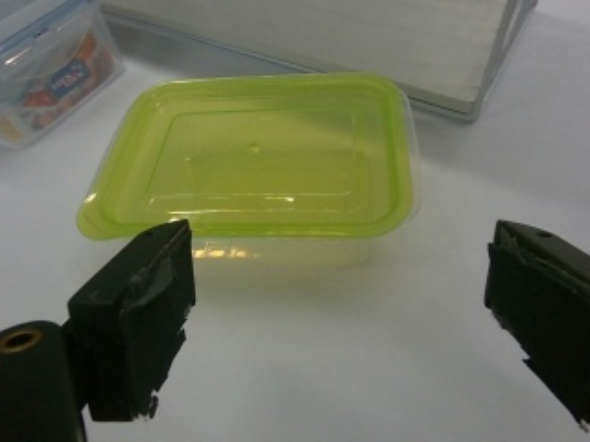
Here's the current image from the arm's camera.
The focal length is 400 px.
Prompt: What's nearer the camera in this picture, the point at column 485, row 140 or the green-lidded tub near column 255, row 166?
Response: green-lidded tub near column 255, row 166

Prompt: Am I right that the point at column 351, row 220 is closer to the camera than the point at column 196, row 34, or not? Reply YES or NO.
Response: YES.

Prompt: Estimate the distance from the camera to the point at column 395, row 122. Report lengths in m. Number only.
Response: 0.201

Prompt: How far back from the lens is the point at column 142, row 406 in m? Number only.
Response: 0.071

